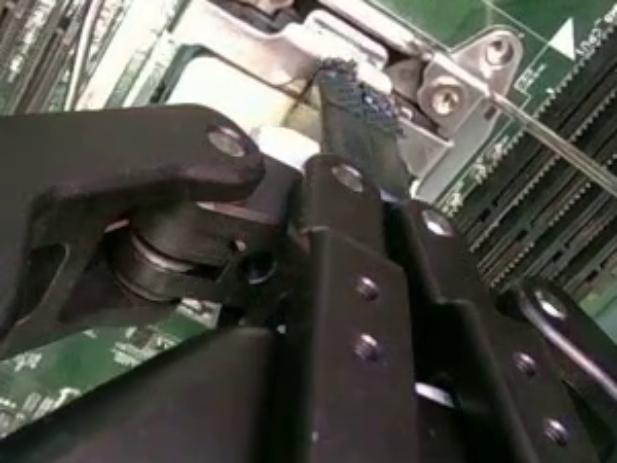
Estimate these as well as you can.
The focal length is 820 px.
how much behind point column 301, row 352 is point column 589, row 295 approx. 11.2 cm
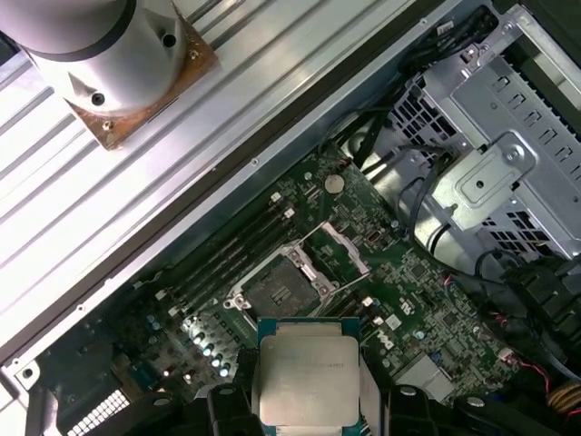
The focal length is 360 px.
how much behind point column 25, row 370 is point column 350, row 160 approx. 14.0 cm
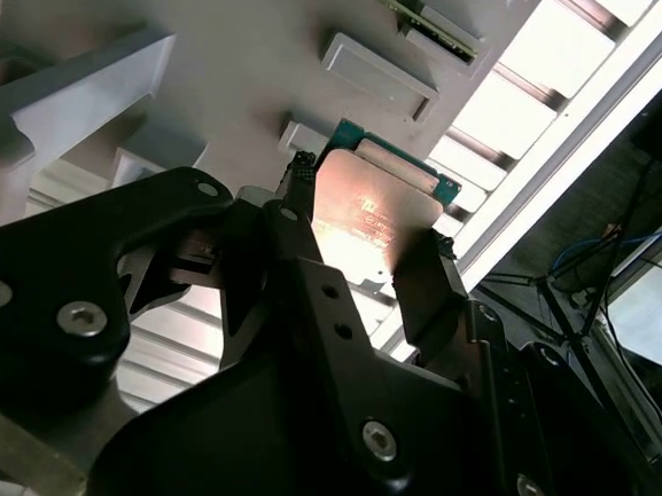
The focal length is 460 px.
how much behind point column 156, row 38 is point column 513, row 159 approx. 4.8 cm
